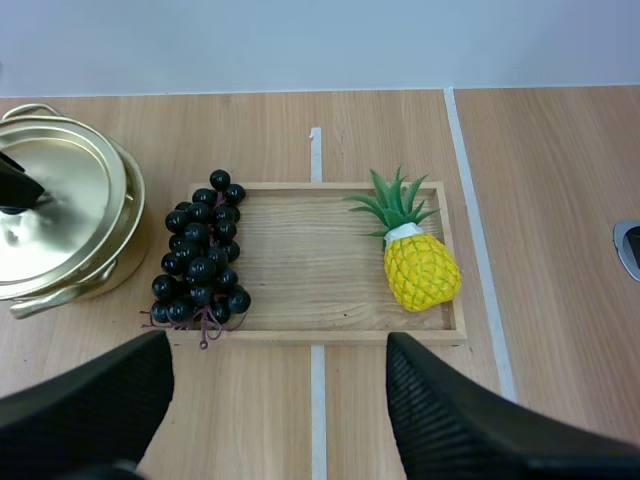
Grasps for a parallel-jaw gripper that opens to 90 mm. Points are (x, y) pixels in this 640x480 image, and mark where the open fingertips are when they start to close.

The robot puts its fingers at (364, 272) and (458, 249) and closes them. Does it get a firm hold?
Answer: Yes

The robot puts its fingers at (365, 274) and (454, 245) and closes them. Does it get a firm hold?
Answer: Yes

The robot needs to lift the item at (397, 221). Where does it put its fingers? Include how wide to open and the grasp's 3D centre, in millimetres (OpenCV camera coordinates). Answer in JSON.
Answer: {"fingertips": [[371, 264], [441, 219]], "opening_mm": 82, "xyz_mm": [76, -2, 356]}

